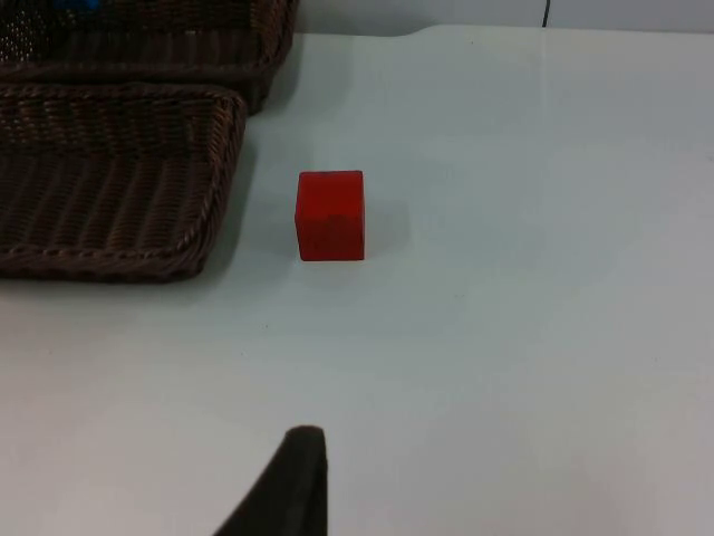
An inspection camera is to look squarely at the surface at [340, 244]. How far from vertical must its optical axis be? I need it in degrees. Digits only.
85
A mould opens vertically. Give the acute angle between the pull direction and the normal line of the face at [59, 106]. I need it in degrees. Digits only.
74
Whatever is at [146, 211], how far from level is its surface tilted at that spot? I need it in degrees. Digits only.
1
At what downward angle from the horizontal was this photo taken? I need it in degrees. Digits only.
49
